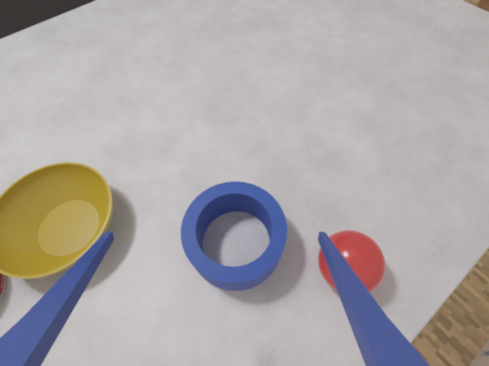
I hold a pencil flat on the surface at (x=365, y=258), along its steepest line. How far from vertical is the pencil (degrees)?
Approx. 80°
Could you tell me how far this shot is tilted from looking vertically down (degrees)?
Approx. 29°
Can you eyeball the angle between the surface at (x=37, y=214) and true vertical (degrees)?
Approx. 49°
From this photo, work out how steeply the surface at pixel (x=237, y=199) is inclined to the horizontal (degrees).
Approx. 90°
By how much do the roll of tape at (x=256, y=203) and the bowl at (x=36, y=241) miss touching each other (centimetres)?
Approx. 8 centimeters
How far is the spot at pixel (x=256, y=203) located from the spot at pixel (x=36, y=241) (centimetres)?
Approx. 26 centimeters
